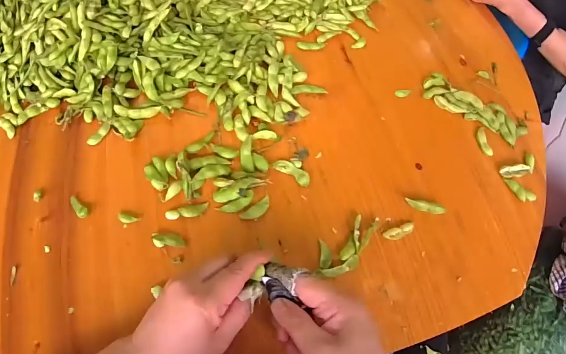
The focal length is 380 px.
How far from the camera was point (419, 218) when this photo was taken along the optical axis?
0.396 meters

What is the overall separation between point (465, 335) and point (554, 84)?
679 millimetres

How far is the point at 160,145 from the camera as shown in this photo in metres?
0.418

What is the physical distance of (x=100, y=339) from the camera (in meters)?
0.312

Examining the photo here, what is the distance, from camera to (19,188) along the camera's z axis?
0.376 metres

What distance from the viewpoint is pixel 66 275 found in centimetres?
33.8

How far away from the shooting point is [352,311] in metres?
0.269

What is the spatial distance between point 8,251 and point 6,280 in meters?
0.036

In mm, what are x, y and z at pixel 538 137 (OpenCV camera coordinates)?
(378, -46, 461)

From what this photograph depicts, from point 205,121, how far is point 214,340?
26.3cm

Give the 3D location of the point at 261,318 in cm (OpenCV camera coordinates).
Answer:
(-1.9, 13.3, 33.3)

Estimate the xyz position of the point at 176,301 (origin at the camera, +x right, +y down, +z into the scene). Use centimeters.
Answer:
(-7.7, 9.4, 25.9)

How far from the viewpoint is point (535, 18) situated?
0.563 m

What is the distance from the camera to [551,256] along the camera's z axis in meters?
0.713

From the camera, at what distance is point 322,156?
423 mm
